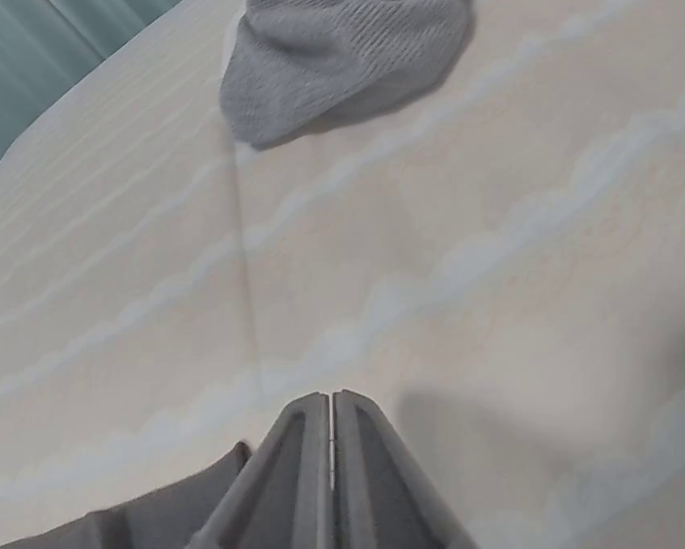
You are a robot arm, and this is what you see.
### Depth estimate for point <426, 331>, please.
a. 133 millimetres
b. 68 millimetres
a

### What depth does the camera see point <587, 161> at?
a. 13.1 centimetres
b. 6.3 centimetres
a

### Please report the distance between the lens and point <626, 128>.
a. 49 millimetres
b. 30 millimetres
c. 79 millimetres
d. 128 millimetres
d

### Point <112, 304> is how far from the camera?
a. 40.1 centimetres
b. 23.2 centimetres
b

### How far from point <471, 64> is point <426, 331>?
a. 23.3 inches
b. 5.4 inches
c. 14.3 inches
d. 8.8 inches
b

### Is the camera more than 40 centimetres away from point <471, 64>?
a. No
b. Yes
a

